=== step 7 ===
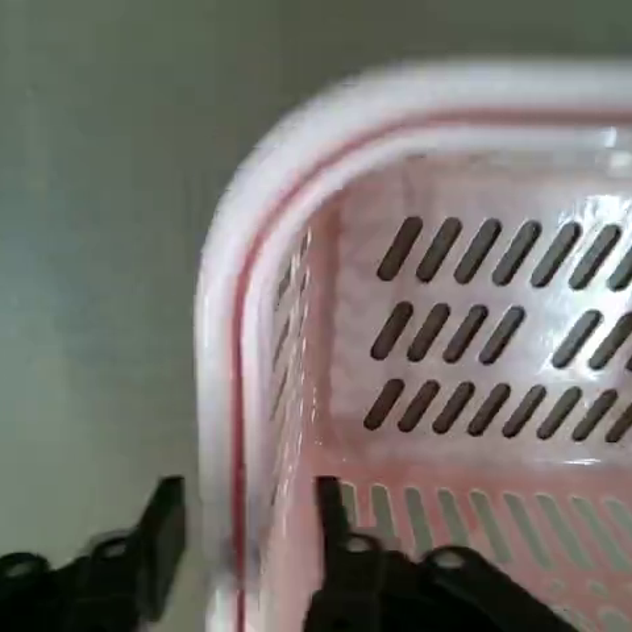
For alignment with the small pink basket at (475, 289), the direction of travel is right.
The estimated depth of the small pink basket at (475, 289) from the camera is 24 cm.
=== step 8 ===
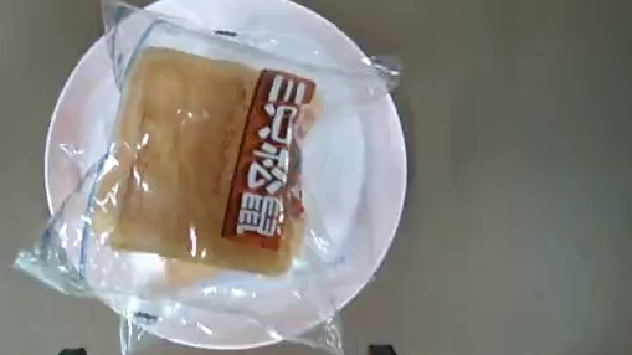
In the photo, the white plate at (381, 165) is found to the right of the gripper.
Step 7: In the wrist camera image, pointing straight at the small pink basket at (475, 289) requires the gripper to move up.
